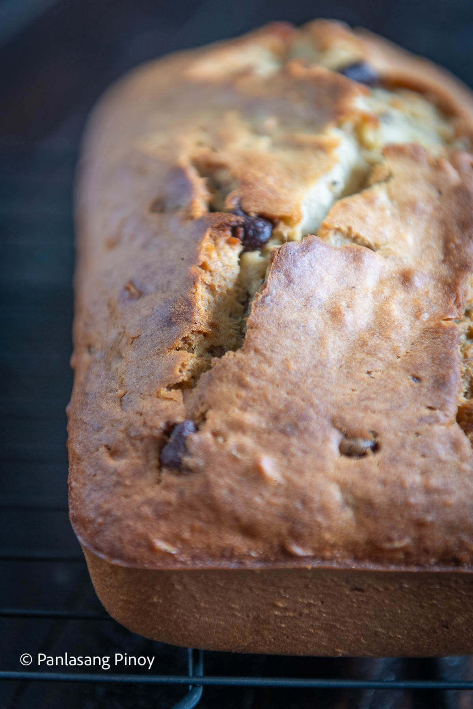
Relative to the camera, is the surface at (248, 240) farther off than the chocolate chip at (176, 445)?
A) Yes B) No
A
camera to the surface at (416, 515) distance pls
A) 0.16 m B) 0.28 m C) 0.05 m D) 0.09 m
A
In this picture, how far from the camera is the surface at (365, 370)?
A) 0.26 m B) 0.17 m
B
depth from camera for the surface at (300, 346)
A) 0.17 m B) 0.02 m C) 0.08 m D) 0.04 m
A
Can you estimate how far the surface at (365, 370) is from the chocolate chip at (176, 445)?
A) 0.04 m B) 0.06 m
A
